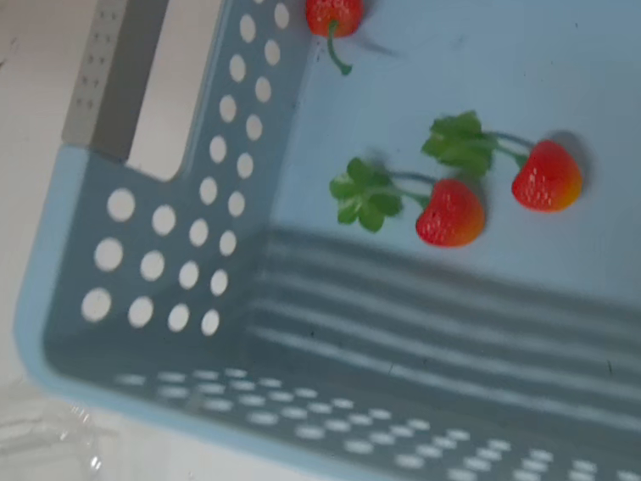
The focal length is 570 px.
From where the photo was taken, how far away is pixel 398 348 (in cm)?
22.7

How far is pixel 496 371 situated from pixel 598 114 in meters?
0.103

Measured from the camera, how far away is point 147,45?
8.25 inches

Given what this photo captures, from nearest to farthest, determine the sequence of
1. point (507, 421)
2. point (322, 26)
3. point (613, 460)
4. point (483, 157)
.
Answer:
point (613, 460)
point (507, 421)
point (483, 157)
point (322, 26)

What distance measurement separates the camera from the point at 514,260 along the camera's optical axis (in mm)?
214

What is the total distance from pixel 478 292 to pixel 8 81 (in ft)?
0.850

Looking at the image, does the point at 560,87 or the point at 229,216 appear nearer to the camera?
the point at 560,87

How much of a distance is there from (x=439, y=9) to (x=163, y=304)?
6.17 inches

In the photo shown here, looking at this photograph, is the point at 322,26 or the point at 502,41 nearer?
the point at 502,41

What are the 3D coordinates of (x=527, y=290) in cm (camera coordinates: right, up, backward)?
(8.0, -1.7, -20.9)

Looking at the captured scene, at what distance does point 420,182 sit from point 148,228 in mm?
99

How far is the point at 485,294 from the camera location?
0.709 feet

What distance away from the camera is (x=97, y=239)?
0.203 m

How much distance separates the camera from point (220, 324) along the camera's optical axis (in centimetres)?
24.9

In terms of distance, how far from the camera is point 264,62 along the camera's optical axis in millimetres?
254

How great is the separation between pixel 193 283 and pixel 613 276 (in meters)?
0.158

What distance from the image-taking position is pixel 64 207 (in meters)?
0.197

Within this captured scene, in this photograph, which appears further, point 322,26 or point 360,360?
point 322,26

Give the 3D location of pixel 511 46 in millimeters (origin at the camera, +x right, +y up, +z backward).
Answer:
(80, 75, -235)

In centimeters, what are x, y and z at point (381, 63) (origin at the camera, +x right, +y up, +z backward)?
(3.0, 7.0, -26.0)

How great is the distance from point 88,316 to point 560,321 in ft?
0.512

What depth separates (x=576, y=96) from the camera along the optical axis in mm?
217

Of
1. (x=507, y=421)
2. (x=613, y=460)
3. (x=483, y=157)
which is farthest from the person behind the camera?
(x=483, y=157)
